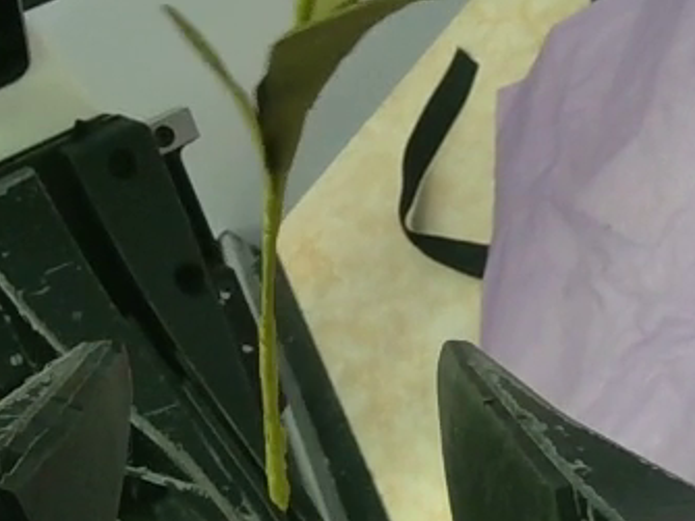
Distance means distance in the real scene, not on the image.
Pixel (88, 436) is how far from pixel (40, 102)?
About 137 mm
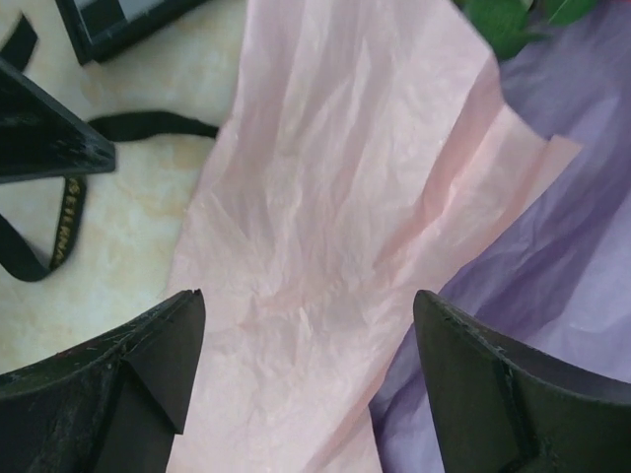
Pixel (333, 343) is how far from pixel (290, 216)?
About 95 mm
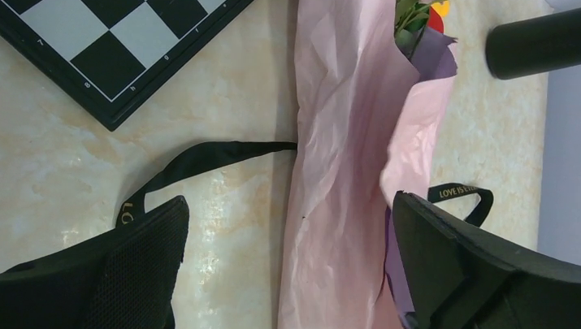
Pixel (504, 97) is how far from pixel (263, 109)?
About 544 mm
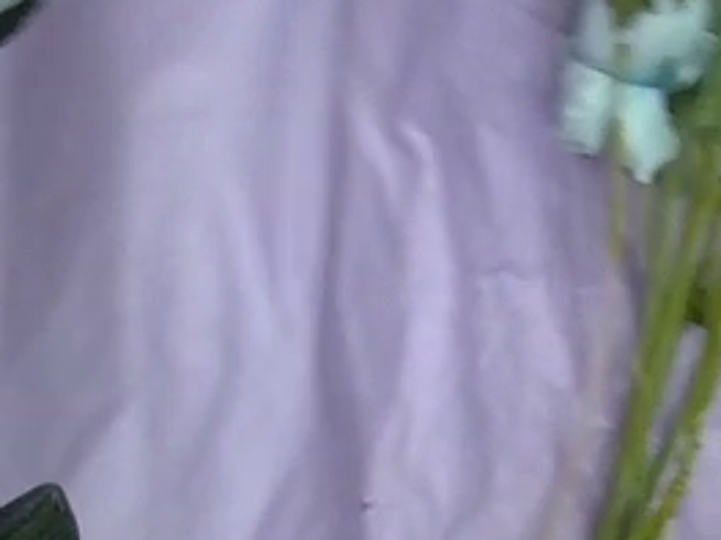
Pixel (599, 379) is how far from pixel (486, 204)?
About 79 mm
